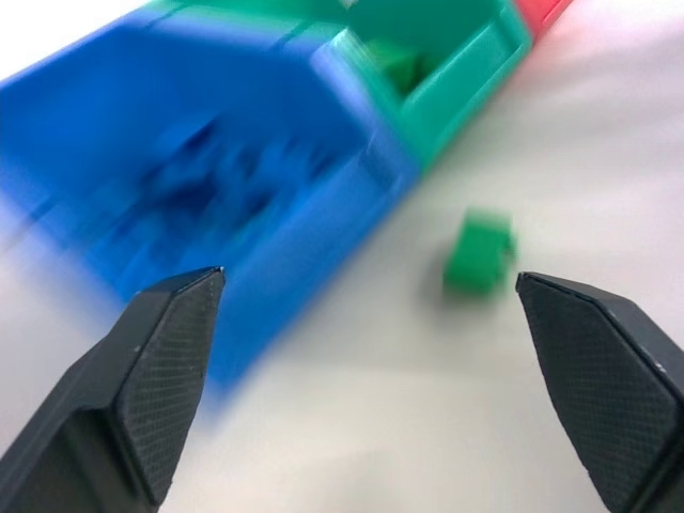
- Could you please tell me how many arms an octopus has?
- An octopus has eight arms.
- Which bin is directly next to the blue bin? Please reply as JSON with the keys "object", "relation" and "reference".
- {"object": "green bin", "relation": "next to", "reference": "blue bin"}
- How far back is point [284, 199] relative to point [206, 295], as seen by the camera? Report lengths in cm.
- 10.4 centimeters behind.
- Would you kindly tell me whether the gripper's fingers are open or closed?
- Open
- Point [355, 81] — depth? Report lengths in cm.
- Estimated at 16.2 centimeters.
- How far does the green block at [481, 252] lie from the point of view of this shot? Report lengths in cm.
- Roughly 16.8 centimeters.
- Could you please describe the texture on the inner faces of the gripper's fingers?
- They have a fine, grid-like textured pattern.
